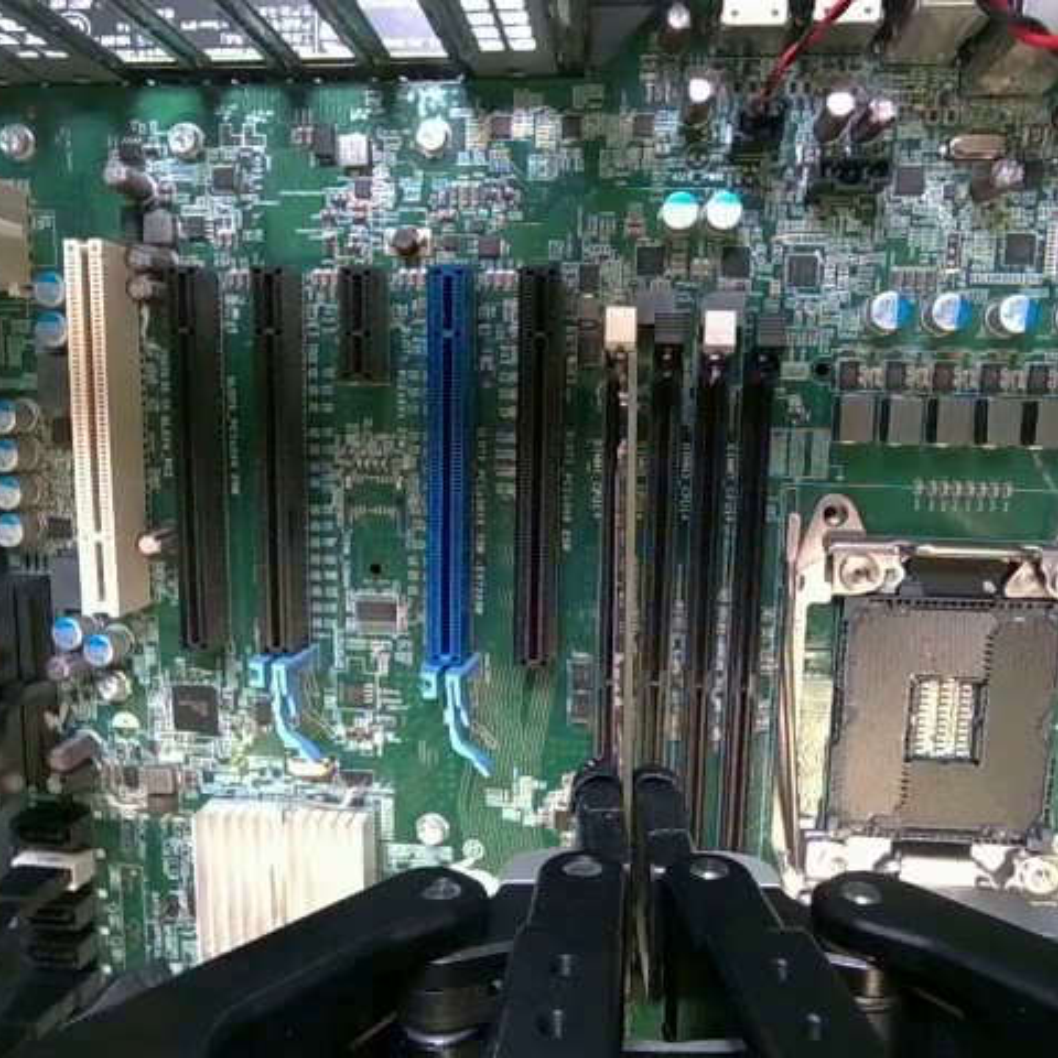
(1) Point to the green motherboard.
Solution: [373, 474]
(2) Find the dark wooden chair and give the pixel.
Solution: not visible
